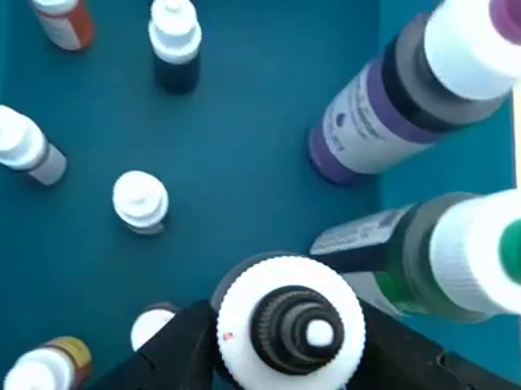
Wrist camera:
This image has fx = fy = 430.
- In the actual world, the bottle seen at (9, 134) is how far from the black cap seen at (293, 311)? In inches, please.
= 4
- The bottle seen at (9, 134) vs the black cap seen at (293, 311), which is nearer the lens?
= black cap
